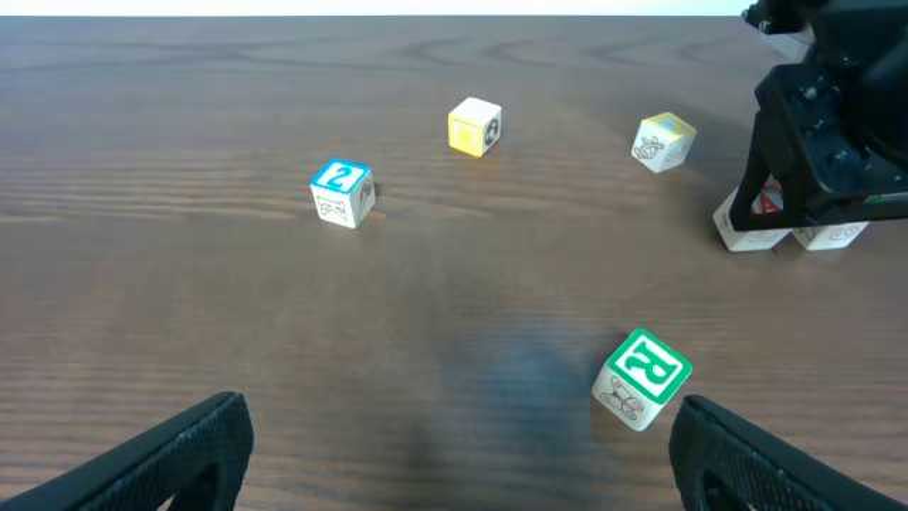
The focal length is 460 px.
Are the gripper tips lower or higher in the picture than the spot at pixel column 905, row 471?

higher

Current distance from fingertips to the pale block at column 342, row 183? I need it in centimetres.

21.9 centimeters

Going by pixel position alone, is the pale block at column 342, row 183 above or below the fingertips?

above

